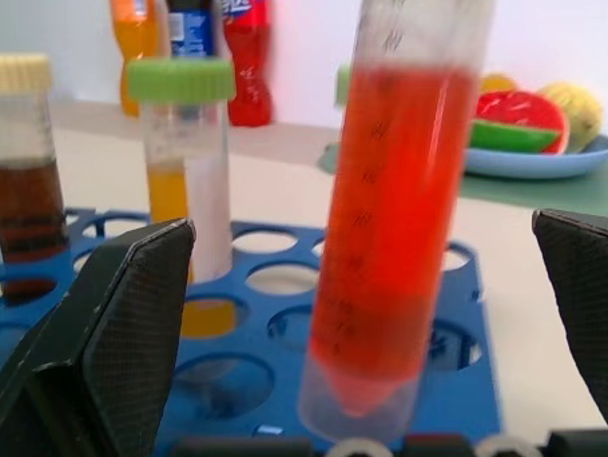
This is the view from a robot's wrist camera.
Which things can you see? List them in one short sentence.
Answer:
I can see tubes of coloured liquid, a rack, soda bottles, a plate of fruit and two black gripper fingers.
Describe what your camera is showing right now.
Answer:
A clear tube of red liquid stands between your black gripper fingers in front of a blue rack with other capped tubes, with soda bottles and a plate of fruit in the background.
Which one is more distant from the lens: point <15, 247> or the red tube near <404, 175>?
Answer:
Point <15, 247> is the farther one.
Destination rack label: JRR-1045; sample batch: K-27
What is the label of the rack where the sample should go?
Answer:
JRR-1045
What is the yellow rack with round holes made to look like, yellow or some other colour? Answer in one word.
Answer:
Blue
